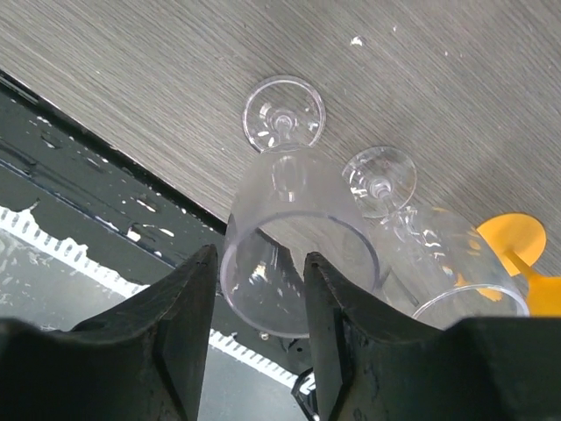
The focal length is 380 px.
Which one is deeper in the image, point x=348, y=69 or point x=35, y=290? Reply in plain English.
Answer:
The more distant is point x=35, y=290.
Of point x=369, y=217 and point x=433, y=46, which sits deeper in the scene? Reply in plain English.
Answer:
Point x=369, y=217 is deeper.
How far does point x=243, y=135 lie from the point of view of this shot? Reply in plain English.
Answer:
That's 0.32m.
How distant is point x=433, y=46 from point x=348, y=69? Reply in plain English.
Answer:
I get 0.06m.
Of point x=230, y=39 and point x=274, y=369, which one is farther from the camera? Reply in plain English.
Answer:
Point x=274, y=369 sits farther back.
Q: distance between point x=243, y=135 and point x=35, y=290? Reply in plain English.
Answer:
Roughly 0.28m.
